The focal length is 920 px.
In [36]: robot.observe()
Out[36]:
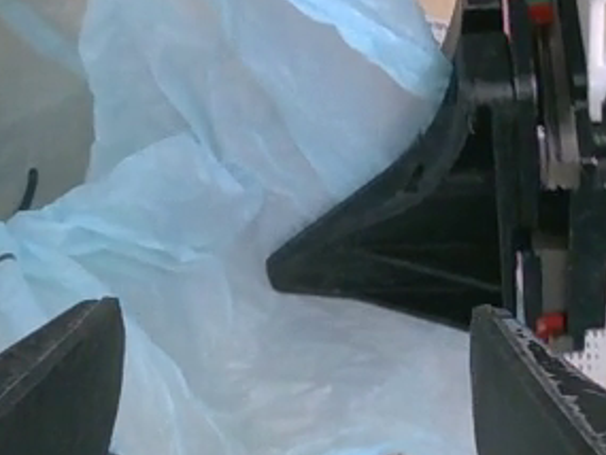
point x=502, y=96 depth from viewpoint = 0.208 m
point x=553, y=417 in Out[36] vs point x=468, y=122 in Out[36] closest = point x=553, y=417 in Out[36]
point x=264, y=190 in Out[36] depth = 0.268 m
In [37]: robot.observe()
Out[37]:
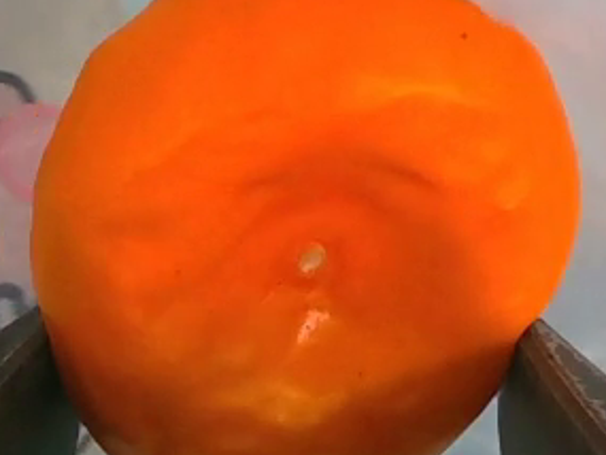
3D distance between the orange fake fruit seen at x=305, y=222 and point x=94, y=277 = 0.025 m
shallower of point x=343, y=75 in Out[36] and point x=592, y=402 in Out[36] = point x=592, y=402 in Out[36]
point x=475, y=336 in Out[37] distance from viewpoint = 0.119 m
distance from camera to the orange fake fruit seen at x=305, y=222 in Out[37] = 0.109 m
